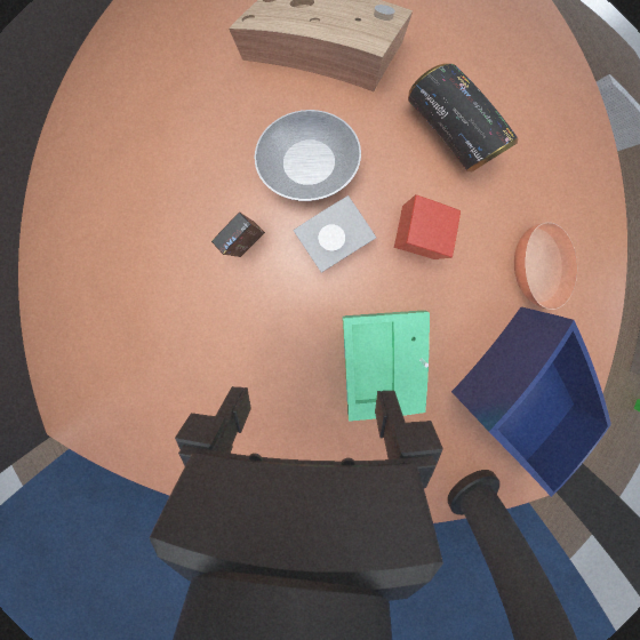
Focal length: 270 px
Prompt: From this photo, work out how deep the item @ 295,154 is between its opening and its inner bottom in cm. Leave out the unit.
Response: 2.5

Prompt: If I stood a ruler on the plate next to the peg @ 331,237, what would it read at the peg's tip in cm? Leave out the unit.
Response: 0.8

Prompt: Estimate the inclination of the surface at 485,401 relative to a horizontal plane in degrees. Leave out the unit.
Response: 90

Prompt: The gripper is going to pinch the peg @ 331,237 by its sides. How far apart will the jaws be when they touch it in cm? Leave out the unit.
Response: 2.5

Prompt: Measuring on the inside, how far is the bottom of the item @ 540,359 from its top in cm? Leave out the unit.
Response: 8.5

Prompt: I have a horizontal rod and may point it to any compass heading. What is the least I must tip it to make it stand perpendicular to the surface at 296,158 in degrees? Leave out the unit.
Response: 90

